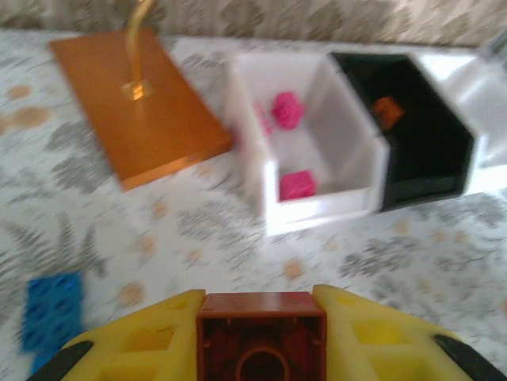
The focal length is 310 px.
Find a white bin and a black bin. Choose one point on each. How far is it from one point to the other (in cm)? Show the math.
White bin: at (325, 210), depth ~ 27.8 cm
Black bin: at (424, 186), depth ~ 31.9 cm
Difference in the image plane ~ 11.5 cm
Depth difference = 31.9 - 27.8 = 4.1 cm
Total distance = sqrt(difference in the image plane**2 + depth difference**2) = sqrt(11.5**2 + 4.1**2) = 12.2 cm
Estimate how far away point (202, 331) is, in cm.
7.6
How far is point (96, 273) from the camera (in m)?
0.245
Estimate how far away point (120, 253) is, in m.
0.258
